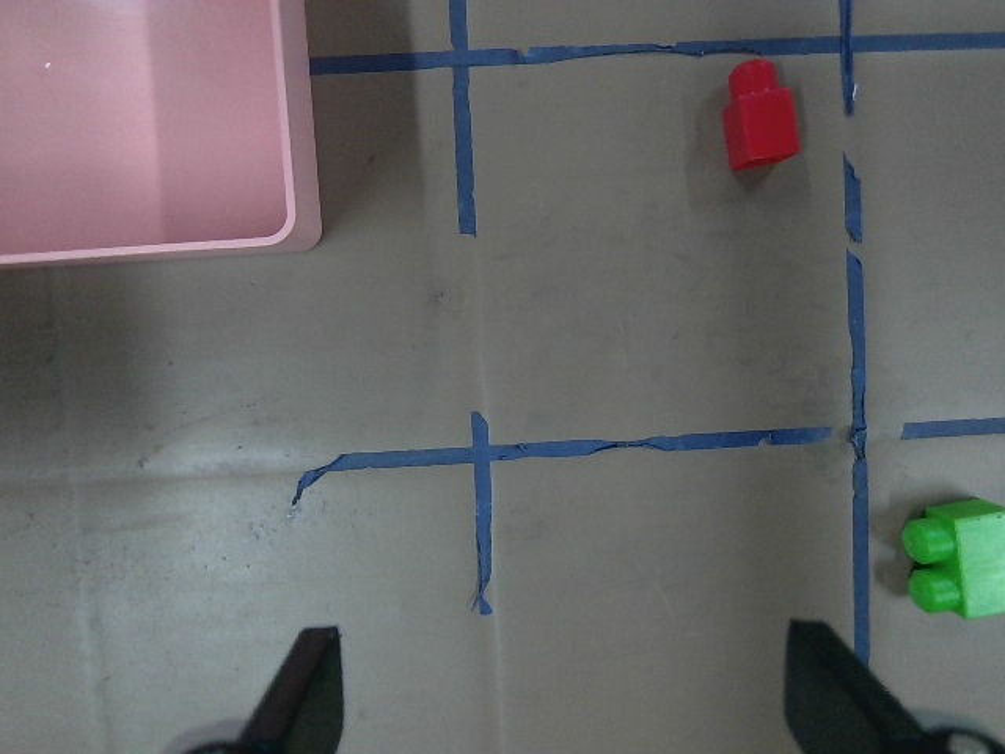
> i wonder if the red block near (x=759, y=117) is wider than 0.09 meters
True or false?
false
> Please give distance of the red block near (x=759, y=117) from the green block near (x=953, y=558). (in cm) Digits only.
28.8
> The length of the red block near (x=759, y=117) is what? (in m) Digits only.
0.061
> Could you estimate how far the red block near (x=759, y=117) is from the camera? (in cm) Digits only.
41.3
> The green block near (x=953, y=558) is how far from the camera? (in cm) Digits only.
43.7
